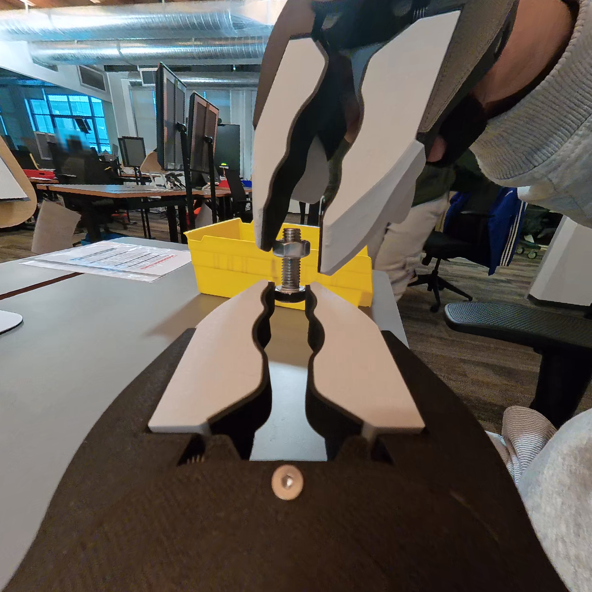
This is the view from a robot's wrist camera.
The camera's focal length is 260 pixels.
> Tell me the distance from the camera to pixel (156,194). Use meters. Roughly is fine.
Somewhere near 2.23m.
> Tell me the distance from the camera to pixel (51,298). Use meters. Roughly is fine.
Somewhere near 0.40m.
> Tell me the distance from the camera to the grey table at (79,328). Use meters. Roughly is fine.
Somewhere near 0.33m.
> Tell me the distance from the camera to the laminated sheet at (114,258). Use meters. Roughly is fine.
Somewhere near 0.59m.
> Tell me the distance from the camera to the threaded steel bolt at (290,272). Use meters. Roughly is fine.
Somewhere near 0.13m.
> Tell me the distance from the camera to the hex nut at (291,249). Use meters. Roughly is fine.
Somewhere near 0.13m.
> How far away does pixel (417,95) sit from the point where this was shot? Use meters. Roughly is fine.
About 0.09m.
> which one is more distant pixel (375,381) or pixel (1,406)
I think pixel (1,406).
